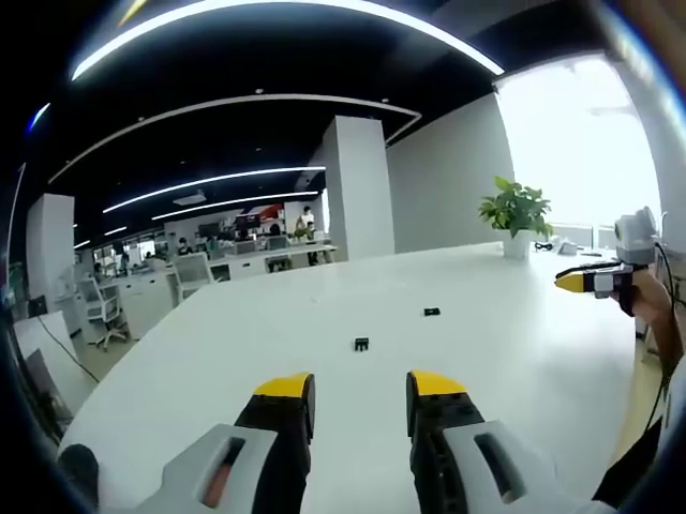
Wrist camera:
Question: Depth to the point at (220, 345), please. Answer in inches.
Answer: 12.0 in

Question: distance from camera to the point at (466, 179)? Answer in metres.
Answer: 2.062 m

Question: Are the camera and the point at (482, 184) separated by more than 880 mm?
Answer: yes

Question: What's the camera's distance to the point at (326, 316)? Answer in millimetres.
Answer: 413 mm

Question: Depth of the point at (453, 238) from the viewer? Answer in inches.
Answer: 92.7 in

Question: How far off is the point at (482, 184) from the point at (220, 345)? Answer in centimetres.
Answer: 241.5 cm

